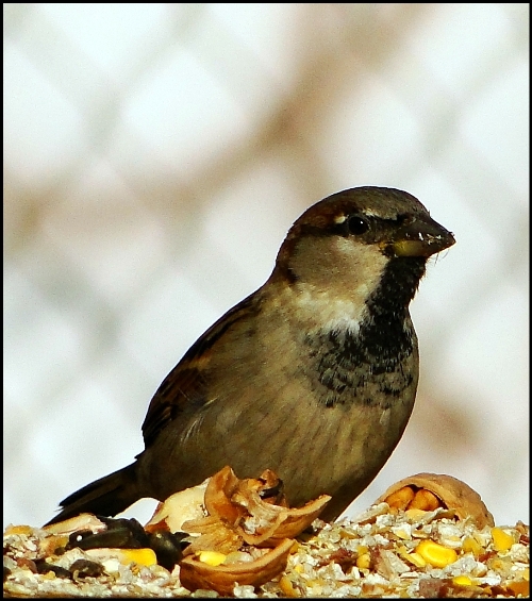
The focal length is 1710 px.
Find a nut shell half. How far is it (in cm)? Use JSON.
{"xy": [439, 493], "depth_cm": 41.9}
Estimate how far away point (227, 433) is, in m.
0.465
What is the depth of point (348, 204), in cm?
46.9
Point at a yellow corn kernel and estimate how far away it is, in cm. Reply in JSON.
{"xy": [436, 553], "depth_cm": 39.0}
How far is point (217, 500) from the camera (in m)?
0.383
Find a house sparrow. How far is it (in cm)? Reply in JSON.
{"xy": [295, 365], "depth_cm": 46.0}
